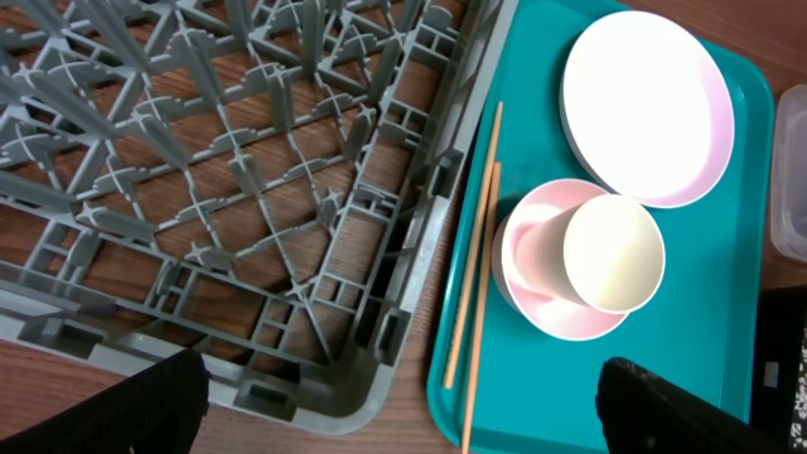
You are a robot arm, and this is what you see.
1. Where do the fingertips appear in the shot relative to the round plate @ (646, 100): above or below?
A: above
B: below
B
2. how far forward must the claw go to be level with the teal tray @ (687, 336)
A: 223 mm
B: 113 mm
A
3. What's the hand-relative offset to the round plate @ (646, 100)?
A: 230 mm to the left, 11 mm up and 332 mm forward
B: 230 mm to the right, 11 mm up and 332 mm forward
B
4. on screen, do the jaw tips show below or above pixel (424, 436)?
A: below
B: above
B
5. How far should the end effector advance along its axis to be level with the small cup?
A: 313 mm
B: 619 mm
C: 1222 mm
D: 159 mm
D
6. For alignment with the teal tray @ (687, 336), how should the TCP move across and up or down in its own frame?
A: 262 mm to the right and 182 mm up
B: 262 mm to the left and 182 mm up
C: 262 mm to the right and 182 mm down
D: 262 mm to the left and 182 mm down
C
